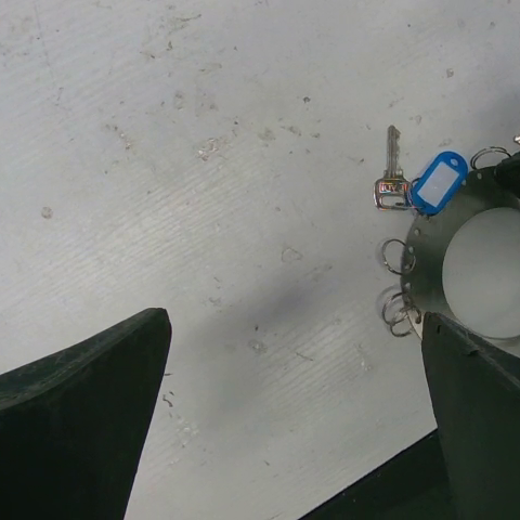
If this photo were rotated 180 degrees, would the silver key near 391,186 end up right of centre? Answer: no
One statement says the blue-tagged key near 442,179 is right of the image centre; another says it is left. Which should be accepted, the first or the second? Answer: the first
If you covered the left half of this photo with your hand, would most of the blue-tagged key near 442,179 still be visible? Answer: yes
